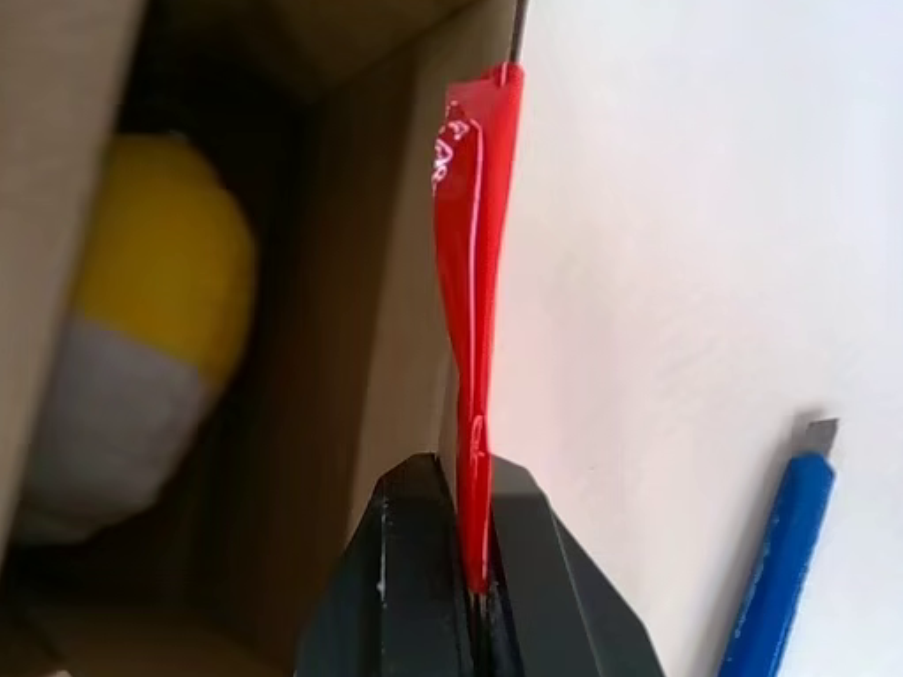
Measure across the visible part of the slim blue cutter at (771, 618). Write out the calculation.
Real size ≈ 1.4 cm
Edges: (739, 609), (789, 624)
Apparent size = √((789 - 739)² + (624 - 609)²) = 52 px
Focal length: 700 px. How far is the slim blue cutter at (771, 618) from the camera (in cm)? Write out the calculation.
Depth = focal length · real size / apparent size = 700 · 1.4 / 52 = 18.8 cm
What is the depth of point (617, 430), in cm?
19.3
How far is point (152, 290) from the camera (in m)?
0.128
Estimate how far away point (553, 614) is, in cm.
6.1
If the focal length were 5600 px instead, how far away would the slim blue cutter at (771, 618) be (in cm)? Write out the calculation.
Depth = focal length · real size / apparent size = 5600 · 1.4 / 52 = 150.8 cm
